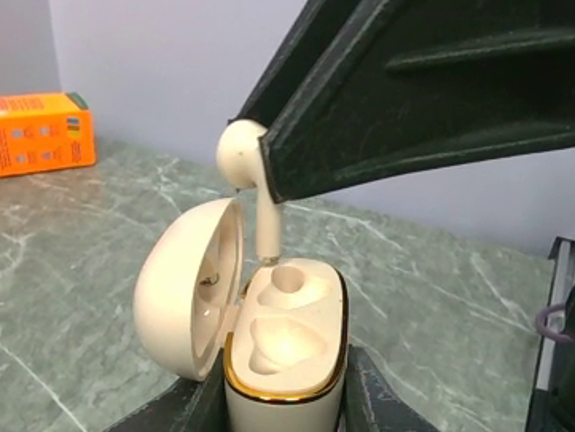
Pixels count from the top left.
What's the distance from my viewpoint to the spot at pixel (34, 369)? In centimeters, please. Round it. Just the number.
48

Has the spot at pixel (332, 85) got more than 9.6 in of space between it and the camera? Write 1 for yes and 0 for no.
0

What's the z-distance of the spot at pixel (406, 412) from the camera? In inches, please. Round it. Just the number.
4

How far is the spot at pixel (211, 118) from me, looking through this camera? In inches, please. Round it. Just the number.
33

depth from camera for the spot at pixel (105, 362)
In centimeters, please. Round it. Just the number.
49

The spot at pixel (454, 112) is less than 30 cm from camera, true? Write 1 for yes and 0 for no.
1

